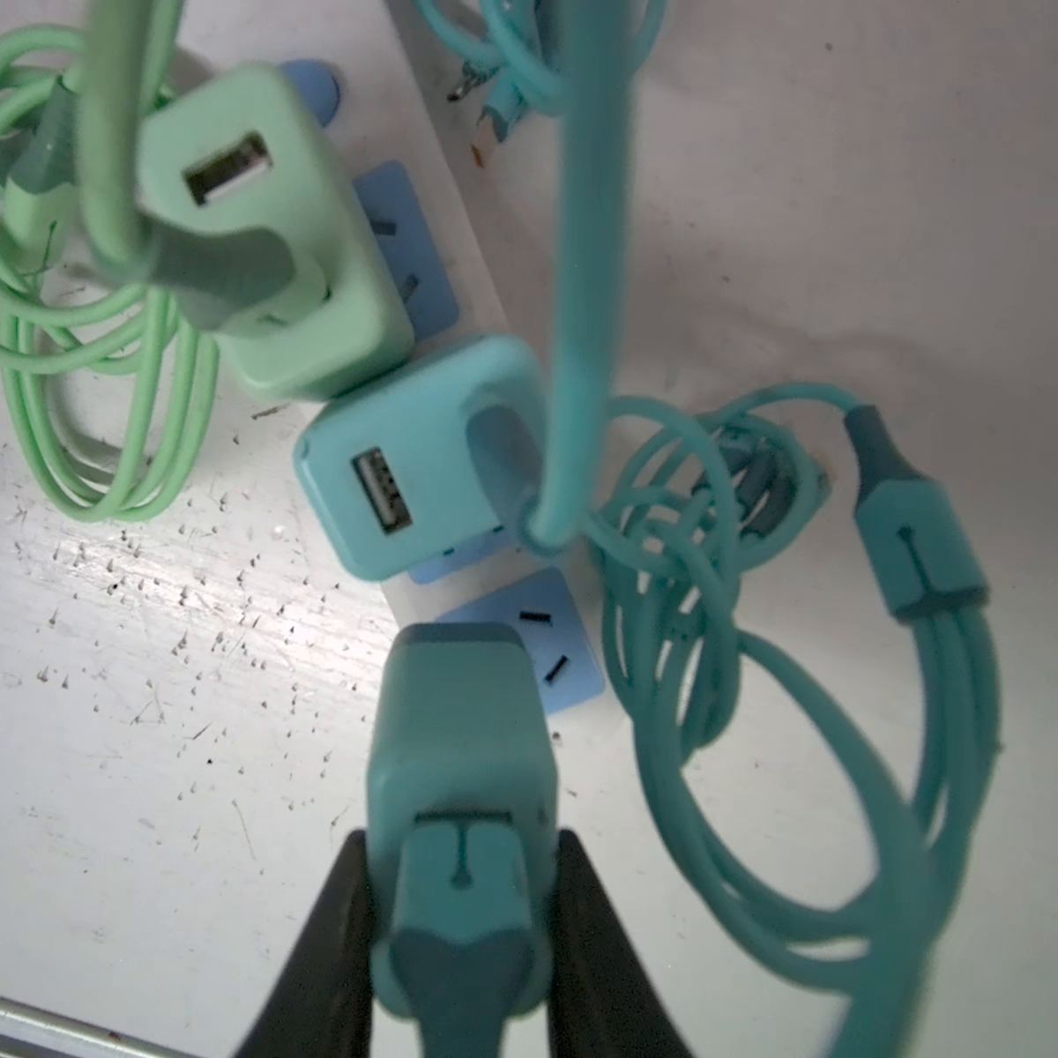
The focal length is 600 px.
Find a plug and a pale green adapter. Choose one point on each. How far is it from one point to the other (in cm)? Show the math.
Plug: at (415, 453), depth ≈ 8.9 cm
Pale green adapter: at (239, 167), depth ≈ 8.3 cm
Offset across the image ≈ 4.4 cm
Depth offset = 8.9 - 8.3 = 0.6 cm
Distance = √(offset across the image² + depth offset²) = √(4.4² + 0.6²) = 4.4 cm
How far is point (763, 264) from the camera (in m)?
0.155
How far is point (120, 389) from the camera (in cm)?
16.1
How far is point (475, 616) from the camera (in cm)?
14.3
